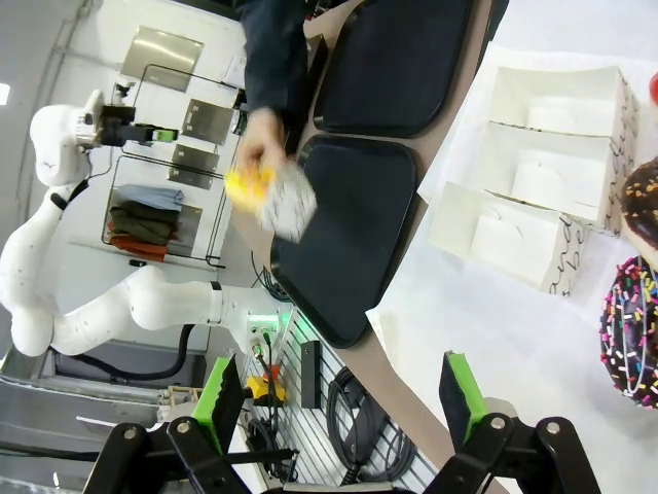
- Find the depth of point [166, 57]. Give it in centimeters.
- 314.0 cm
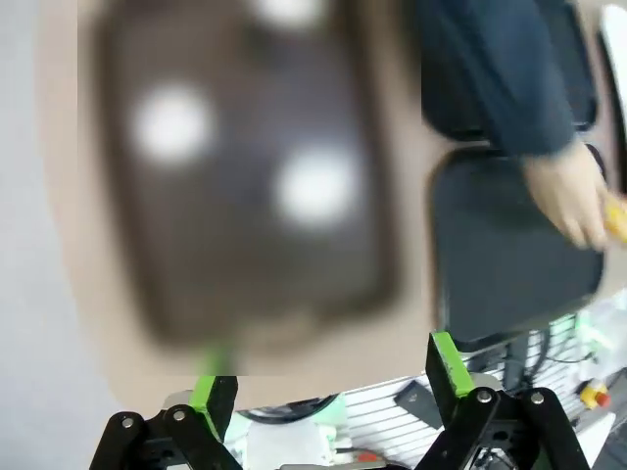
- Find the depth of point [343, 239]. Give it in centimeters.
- 37.5 cm
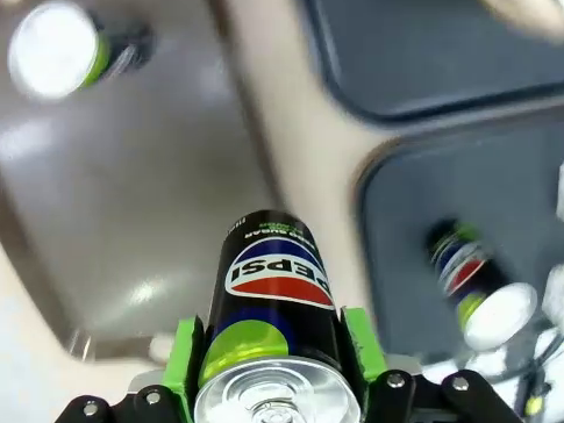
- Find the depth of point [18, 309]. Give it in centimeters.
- 42.0 cm
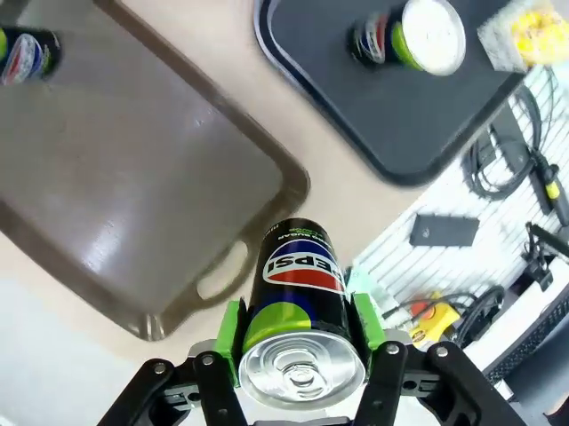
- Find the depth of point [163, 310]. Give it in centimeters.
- 36.9 cm
